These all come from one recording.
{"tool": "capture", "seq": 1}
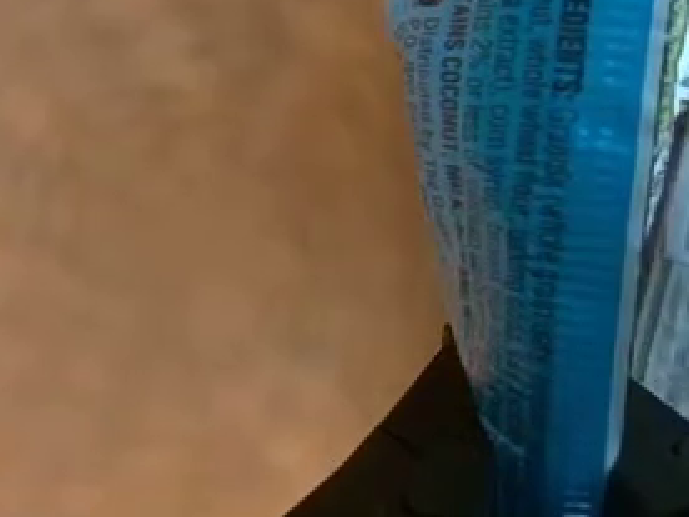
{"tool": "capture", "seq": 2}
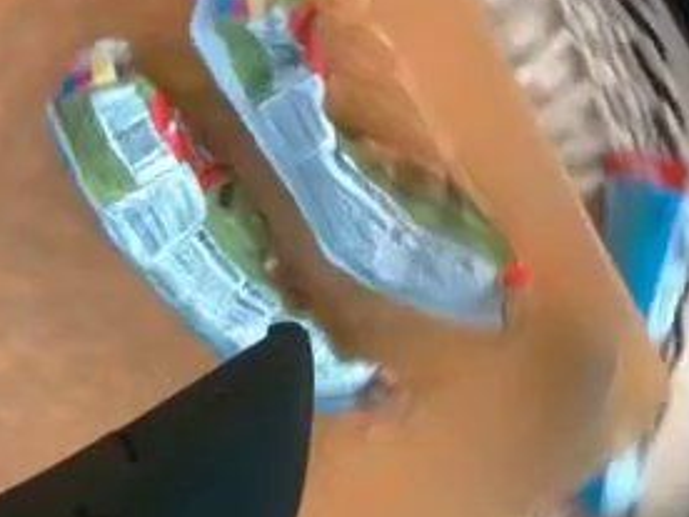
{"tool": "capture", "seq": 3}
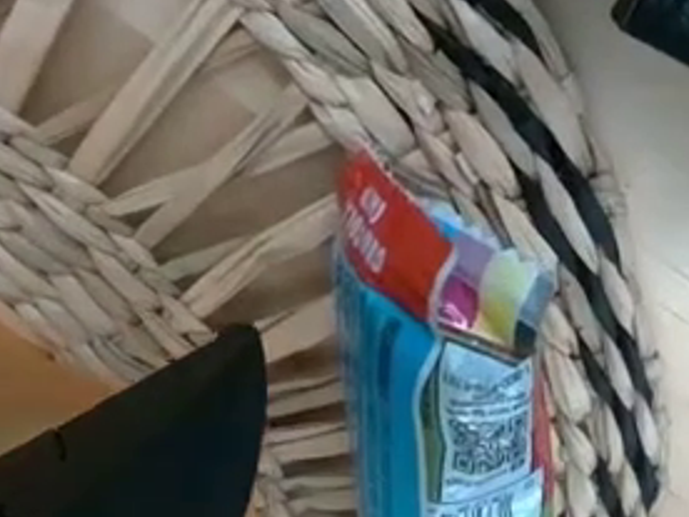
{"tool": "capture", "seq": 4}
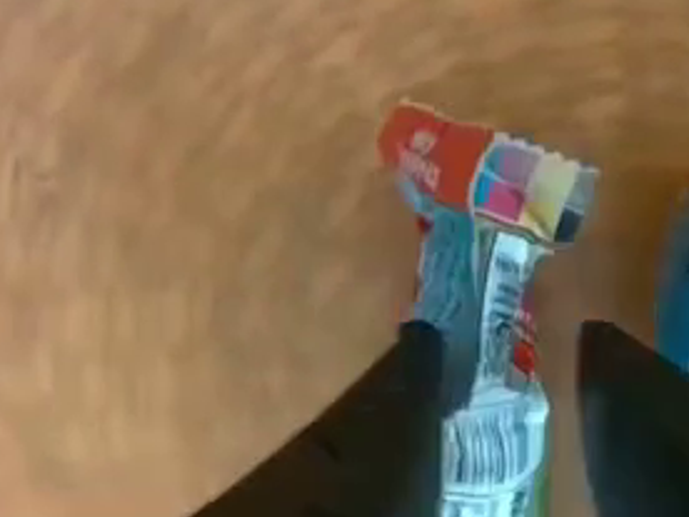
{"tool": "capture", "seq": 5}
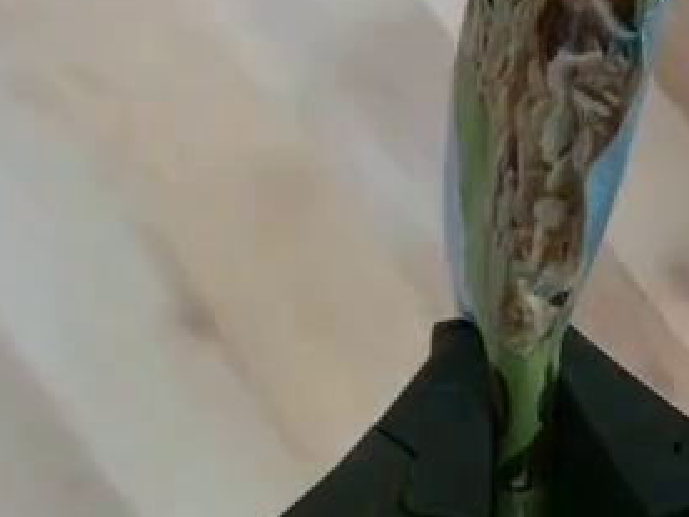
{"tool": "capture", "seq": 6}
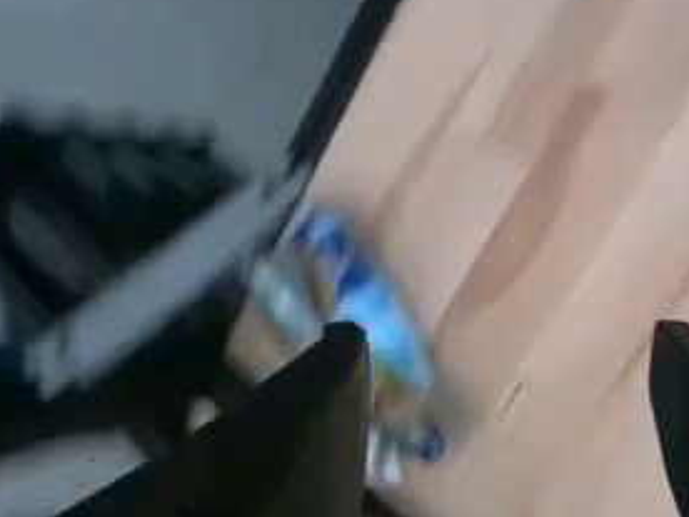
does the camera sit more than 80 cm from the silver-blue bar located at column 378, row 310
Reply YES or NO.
NO
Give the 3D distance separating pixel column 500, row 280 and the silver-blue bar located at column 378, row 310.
5.9 cm
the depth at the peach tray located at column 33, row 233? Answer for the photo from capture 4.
14.9 cm
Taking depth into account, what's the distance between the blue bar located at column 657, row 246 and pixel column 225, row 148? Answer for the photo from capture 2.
13.6 cm
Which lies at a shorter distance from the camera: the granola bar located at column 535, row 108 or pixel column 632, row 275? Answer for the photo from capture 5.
the granola bar located at column 535, row 108
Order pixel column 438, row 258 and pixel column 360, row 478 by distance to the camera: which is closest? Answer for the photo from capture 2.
pixel column 438, row 258
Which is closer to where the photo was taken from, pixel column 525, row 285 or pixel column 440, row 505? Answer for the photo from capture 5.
pixel column 440, row 505
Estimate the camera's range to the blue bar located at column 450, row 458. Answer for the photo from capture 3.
9.7 cm
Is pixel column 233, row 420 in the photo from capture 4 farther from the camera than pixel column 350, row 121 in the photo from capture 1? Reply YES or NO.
YES
